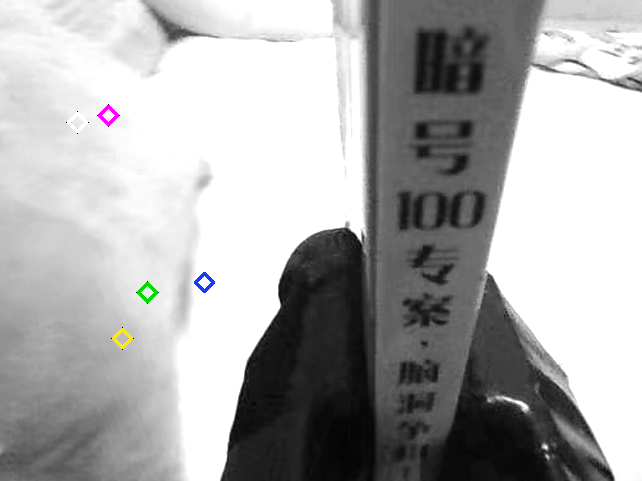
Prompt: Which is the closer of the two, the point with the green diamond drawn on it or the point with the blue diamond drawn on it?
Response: The point with the green diamond drawn on it

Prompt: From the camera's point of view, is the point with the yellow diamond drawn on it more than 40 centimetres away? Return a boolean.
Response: False

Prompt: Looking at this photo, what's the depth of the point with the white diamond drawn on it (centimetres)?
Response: 34.4 centimetres

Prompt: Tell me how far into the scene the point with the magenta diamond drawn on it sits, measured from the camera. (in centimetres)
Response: 38.2 centimetres

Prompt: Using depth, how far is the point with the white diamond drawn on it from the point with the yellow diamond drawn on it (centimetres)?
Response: 16.1 centimetres

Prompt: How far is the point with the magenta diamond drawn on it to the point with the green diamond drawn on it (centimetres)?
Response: 15.9 centimetres

